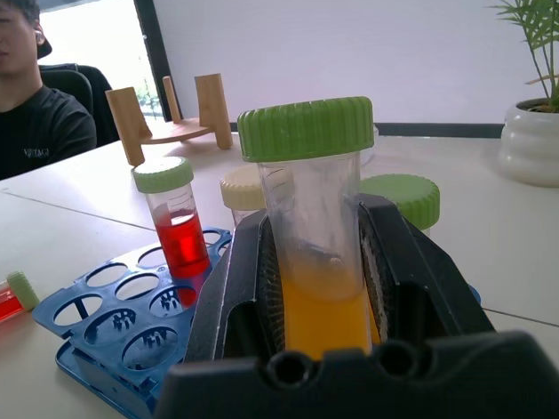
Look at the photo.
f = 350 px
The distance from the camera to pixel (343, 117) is 0.076 meters.
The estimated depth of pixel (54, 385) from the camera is 0.220 meters.
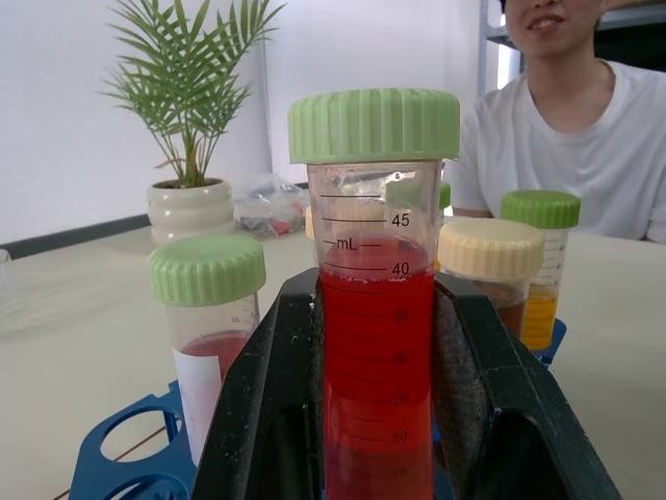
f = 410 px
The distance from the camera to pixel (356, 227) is 0.076 meters.
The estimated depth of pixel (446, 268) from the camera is 0.143 meters.
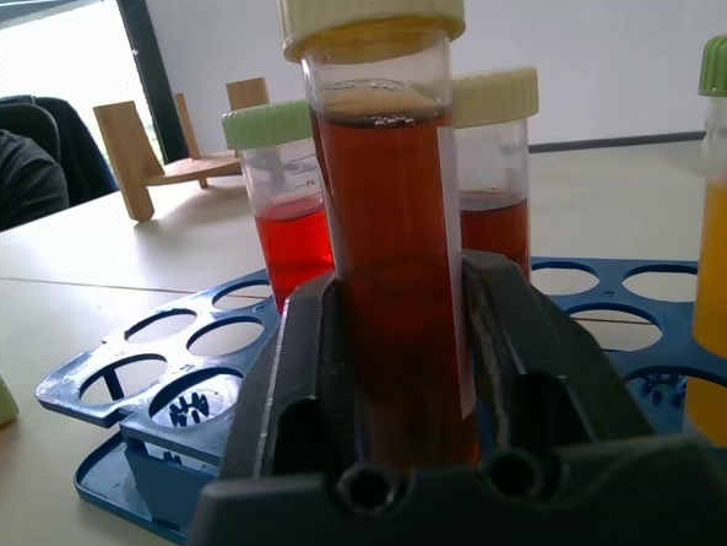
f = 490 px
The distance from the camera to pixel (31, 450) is 0.207 meters.
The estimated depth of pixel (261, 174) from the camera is 0.161 meters.
